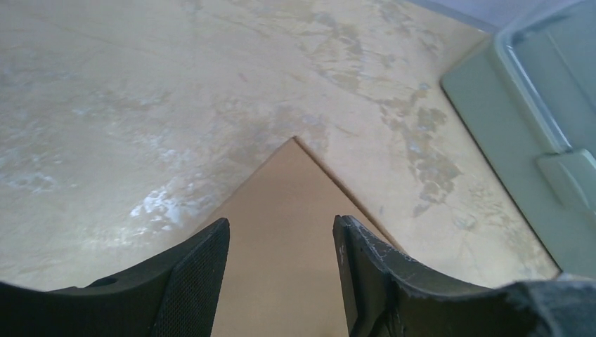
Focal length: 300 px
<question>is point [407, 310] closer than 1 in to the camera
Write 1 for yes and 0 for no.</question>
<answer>0</answer>
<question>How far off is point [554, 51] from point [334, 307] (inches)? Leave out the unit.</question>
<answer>14.6</answer>
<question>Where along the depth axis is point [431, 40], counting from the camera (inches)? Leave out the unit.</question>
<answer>18.9</answer>
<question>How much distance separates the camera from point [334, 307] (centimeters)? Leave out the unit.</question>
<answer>28.7</answer>
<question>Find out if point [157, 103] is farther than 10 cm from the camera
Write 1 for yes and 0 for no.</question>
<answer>1</answer>
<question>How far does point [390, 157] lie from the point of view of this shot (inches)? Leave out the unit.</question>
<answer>16.2</answer>
